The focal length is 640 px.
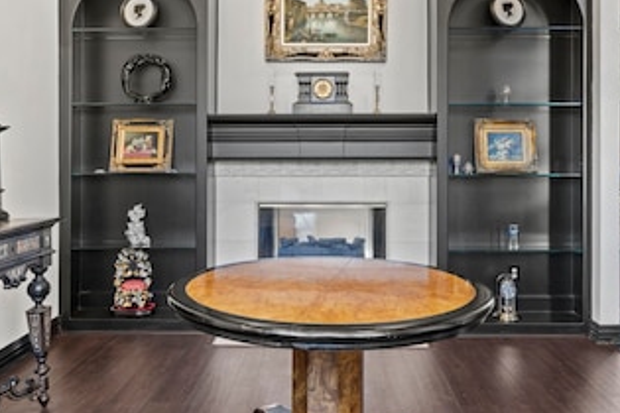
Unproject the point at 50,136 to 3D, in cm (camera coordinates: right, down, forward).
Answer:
(-166, -45, 408)

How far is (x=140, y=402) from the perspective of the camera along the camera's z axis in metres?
3.10

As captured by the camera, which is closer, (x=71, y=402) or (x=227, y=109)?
(x=71, y=402)

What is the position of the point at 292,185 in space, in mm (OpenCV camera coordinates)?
(-120, -151, 4429)

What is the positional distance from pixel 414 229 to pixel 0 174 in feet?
8.50

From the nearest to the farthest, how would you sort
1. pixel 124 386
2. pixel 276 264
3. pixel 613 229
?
pixel 276 264 < pixel 124 386 < pixel 613 229

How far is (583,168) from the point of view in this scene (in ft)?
13.5

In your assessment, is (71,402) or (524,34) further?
(524,34)

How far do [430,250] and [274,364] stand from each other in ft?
4.49

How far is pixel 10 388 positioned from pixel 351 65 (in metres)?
2.87

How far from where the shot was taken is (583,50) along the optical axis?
13.4ft

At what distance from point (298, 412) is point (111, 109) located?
2869 millimetres

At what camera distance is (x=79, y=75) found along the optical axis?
4.33 meters

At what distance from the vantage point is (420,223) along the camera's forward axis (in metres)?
4.42

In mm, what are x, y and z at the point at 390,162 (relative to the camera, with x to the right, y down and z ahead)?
(560, -312, 4377)

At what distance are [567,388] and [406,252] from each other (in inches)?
57.3

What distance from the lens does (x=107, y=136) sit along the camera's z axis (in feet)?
14.5

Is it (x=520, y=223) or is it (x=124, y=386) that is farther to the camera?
(x=520, y=223)

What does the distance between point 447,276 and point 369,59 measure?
2276mm

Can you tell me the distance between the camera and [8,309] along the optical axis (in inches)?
144

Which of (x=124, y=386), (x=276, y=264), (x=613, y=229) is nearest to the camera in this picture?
(x=276, y=264)

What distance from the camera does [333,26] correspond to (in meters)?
4.41

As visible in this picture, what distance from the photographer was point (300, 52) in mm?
4423
